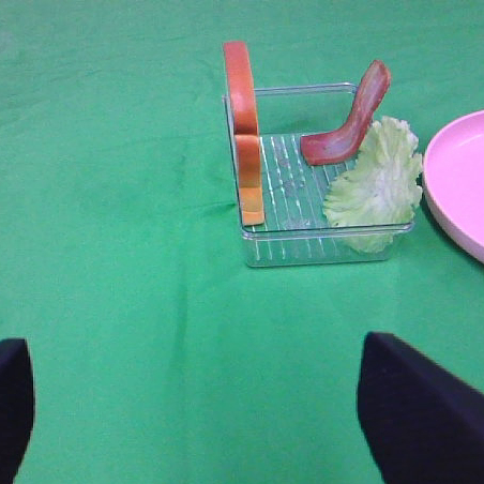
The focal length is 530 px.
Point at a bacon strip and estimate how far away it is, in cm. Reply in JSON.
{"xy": [332, 147], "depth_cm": 53.1}
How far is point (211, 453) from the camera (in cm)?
34.6
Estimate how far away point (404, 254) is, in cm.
44.7
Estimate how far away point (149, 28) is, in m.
0.705
